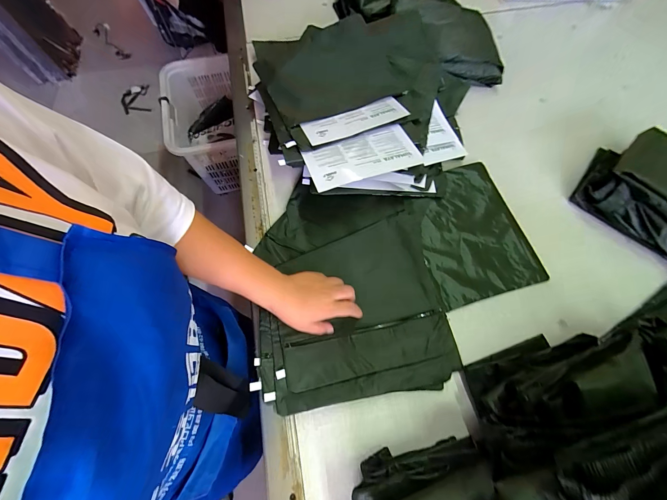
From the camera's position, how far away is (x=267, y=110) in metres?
0.605

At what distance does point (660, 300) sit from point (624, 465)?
0.439 meters

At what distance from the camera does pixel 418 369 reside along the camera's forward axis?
16.92 inches

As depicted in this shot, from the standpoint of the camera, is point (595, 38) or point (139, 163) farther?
point (595, 38)

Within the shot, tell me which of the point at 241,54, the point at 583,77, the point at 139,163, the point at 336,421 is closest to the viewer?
the point at 139,163

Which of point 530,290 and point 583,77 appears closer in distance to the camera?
point 530,290

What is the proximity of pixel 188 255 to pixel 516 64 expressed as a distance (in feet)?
3.197

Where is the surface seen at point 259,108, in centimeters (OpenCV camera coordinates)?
(-16.8, -31.8, 63.6)

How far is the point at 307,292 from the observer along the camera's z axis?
410mm

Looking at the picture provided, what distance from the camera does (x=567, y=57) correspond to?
83.3 cm

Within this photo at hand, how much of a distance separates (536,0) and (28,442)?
1.490 metres

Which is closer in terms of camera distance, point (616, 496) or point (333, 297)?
point (616, 496)

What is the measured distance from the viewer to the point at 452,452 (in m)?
0.345

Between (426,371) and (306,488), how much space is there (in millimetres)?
230

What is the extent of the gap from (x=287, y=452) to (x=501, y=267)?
469mm

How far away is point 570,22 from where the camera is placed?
0.892 meters

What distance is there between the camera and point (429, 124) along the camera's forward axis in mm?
604

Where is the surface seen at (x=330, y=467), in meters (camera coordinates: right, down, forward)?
(-0.004, 0.302, 0.391)

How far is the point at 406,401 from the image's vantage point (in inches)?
16.78

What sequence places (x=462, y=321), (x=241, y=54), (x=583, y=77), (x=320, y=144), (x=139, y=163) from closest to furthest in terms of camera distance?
(x=139, y=163)
(x=462, y=321)
(x=320, y=144)
(x=241, y=54)
(x=583, y=77)

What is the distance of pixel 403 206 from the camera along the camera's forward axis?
21.70 inches

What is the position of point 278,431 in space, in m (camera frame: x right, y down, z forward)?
(-0.080, 0.261, 0.407)

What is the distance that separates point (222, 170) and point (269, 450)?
1224mm
